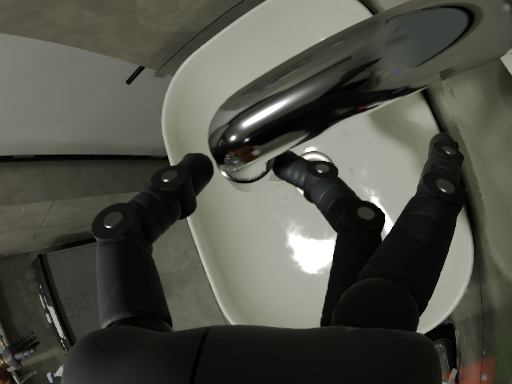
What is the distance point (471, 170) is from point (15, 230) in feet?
5.443

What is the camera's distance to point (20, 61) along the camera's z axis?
0.351 metres

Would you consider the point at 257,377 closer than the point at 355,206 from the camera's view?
Yes

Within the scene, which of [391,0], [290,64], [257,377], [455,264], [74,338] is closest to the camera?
[257,377]

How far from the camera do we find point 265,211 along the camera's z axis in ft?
1.361

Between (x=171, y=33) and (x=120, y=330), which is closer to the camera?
(x=120, y=330)

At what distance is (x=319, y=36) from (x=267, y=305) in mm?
434

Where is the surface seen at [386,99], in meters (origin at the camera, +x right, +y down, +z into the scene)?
(0.035, -0.025, 0.058)

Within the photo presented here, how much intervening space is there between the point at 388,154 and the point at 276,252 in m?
0.234

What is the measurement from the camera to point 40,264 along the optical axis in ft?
3.945

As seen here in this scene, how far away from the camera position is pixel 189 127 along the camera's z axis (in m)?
0.417

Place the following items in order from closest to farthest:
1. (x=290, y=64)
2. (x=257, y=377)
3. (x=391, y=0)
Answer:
(x=257, y=377)
(x=290, y=64)
(x=391, y=0)

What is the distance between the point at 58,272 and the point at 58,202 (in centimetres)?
89.1

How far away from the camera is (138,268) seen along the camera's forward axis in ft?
0.237

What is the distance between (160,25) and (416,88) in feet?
1.326

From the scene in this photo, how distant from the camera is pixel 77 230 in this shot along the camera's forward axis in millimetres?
1504

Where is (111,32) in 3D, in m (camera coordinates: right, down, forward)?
(-0.221, -0.244, 0.284)

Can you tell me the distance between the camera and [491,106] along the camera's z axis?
0.311ft

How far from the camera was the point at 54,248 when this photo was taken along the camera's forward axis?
169.1 cm

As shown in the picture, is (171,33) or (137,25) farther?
(171,33)

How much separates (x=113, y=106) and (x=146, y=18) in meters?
0.559

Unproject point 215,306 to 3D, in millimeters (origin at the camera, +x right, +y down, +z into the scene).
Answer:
(-274, 774, 1559)

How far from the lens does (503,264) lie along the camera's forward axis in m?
0.129
